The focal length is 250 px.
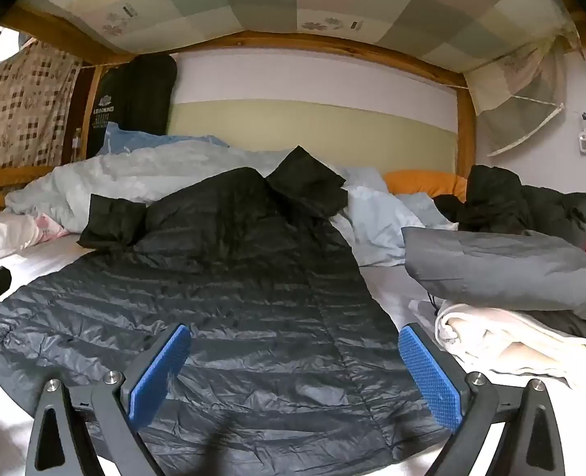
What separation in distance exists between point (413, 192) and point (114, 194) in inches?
40.86

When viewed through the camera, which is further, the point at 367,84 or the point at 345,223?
the point at 367,84

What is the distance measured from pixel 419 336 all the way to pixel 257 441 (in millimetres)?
116

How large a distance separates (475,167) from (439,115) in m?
0.680

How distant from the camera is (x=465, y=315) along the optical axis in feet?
0.677

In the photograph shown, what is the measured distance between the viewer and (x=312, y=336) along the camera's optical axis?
9.60 inches

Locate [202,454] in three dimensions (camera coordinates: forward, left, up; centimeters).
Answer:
(10.0, 5.5, -12.7)

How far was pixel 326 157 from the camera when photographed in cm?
107.5

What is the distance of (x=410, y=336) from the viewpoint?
9.5 cm

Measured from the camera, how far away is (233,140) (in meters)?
1.044

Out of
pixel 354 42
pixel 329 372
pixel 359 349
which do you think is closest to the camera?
pixel 329 372

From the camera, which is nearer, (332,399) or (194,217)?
(332,399)

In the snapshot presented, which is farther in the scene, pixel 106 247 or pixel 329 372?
pixel 106 247

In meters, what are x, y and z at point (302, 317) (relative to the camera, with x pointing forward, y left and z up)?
(0.282, -0.011, -0.092)

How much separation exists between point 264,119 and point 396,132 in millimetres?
620

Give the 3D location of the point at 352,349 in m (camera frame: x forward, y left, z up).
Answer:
(0.223, -0.058, -0.107)

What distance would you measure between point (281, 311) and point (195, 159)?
2.071 ft

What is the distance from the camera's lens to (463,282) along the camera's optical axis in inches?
7.80

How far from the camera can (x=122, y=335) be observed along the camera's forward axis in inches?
7.84

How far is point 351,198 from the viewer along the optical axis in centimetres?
65.2

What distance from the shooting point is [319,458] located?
0.106 meters

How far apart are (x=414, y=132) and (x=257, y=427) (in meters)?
1.298

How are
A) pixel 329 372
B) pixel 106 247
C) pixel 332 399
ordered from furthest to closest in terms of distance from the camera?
pixel 106 247 → pixel 329 372 → pixel 332 399
